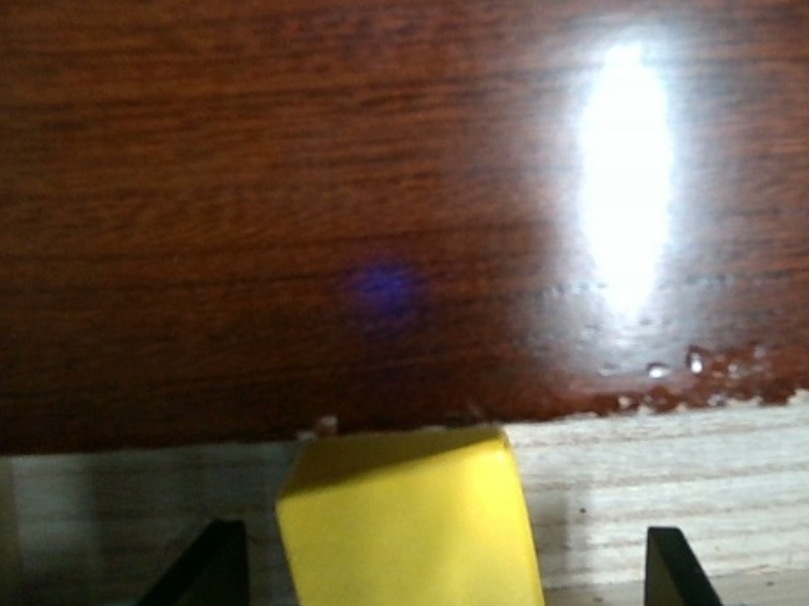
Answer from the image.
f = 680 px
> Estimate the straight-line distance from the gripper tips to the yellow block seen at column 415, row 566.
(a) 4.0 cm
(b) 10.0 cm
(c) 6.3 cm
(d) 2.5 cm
(d)
